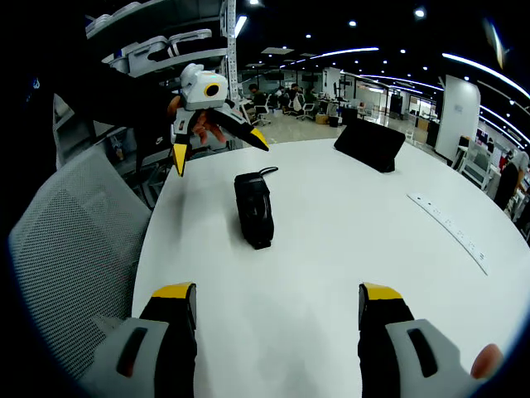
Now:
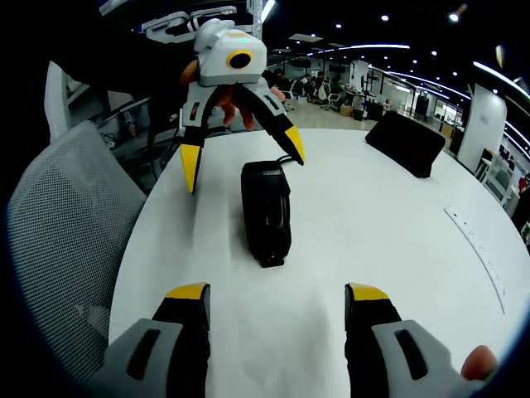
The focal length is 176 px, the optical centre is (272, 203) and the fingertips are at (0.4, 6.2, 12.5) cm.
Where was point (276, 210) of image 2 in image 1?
[261, 206]
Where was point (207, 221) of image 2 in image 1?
[209, 225]
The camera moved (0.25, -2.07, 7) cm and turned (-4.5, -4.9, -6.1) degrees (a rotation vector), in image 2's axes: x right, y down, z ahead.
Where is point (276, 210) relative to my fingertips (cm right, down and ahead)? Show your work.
Same point in image 1: (261, 206)
Lens distortion: small
Without the rotation = (261, 206) rotated by (4.5, 4.9, 6.1) degrees = (277, 192)
Disparity in y = 192 - 210 = -18 px
Pixels from centre = 192 - 203 = -11 px
Depth = (focal length * move down - pixels from centre * move ahead) / disparity = (176 * (-2.07) - (-11) * 7) / (-18) = (-364.32 - (-77)) / (-18) = -287.32 / (-18) = 16.0 cm
Right of the camera = (x - centre x) * depth / focal length = (276 - 272) * 16.0 / 176 = 0.4 cm
Down from the camera = (y - centre y) * depth / focal length = (210 - 203) * 16.0 / 176 = 0.6 cm
From the fingertips = (right, down, depth) - fingertips = (0.4, 0.6, 16.0) - (0.4, 6.2, 12.5) = (0.0, -5.6, 3.5) cm
Between the fingers? no
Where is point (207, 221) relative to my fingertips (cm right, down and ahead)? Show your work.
Same point in image 1: (209, 225)
Lens distortion: too large to triangulate
Depth ~ 22.6 cm
Right of the camera ~ -8.7 cm
Down from the camera ~ 2.5 cm
From the fingertips = (right, down, depth) - fingertips = (-8.7, 2.5, 22.6) - (0.4, 6.2, 12.5) = (-9.1, -3.7, 10.1) cm
Between the fingers? no
